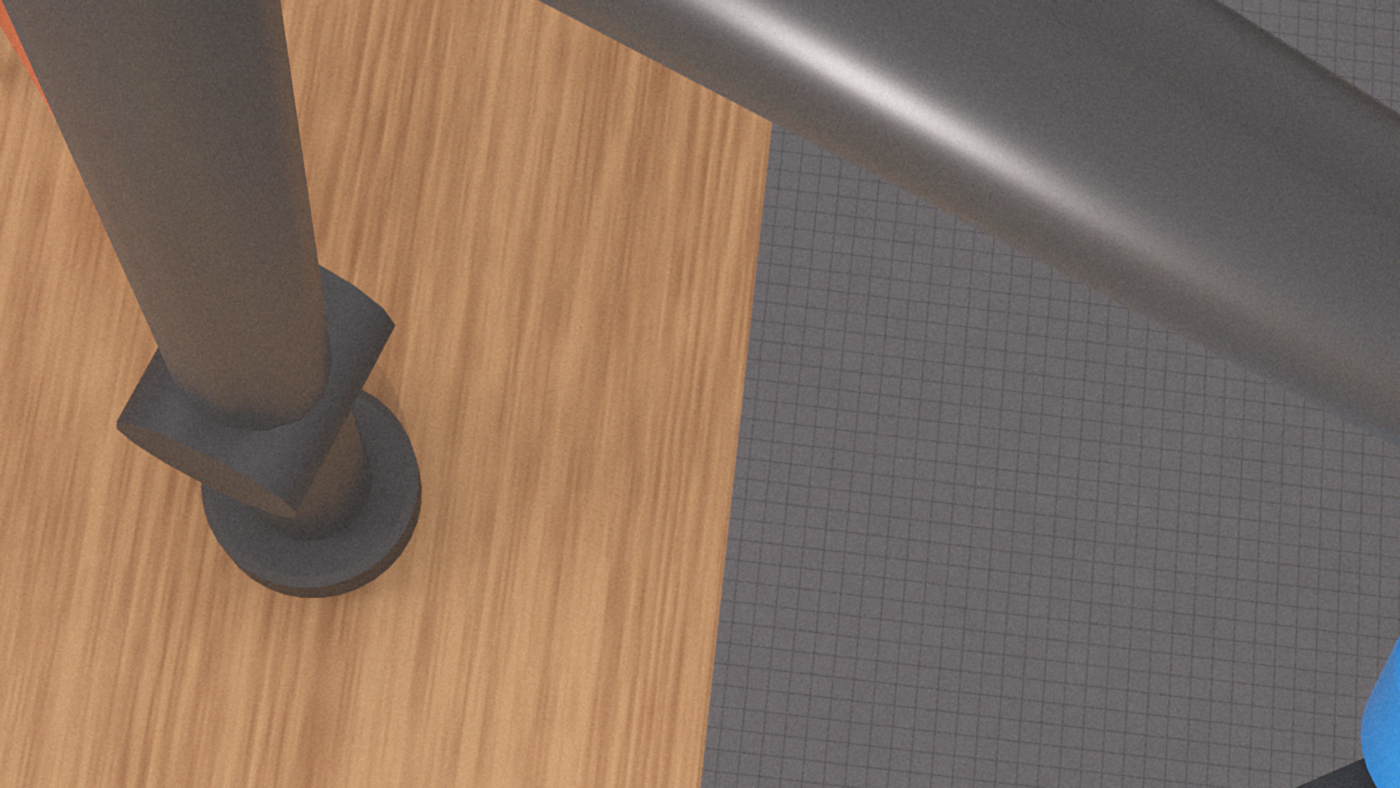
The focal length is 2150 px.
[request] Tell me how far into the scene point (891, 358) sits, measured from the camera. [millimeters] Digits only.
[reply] 1751
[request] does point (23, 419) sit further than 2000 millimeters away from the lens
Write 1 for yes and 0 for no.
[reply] 0
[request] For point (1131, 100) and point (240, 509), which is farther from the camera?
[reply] point (240, 509)
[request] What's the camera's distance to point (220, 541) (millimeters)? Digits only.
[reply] 924
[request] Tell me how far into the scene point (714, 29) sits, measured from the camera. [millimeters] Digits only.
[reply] 327
